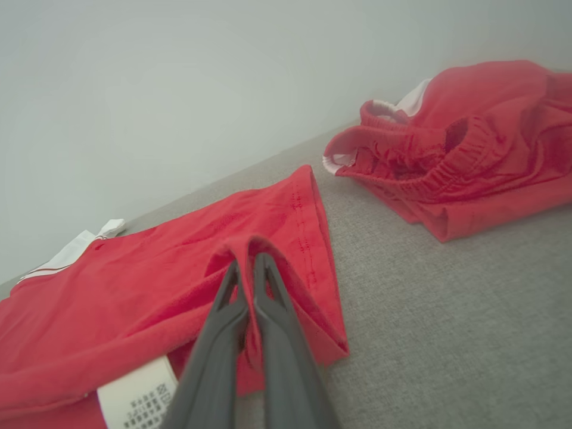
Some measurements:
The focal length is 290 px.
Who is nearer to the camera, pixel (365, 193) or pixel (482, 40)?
pixel (365, 193)

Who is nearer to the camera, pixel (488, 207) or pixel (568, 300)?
pixel (568, 300)

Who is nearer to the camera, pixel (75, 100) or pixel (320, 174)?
pixel (320, 174)

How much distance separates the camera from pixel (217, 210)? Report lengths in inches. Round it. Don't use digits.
twelve inches

